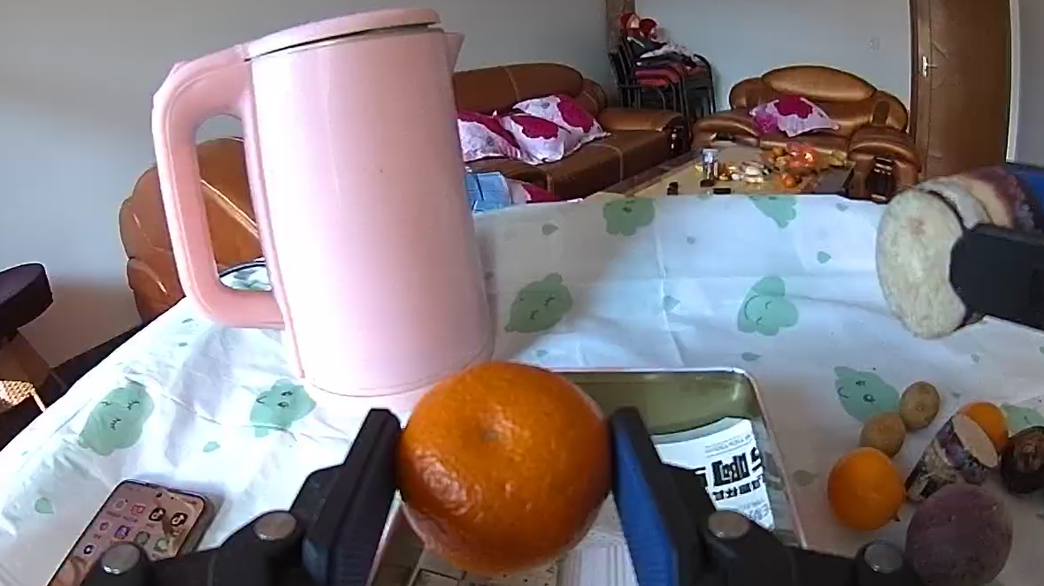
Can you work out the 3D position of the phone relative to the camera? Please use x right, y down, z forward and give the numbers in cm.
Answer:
(-17.4, 12.1, 21.7)
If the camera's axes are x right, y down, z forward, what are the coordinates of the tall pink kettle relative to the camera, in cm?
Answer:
(-7.0, 0.7, 29.7)
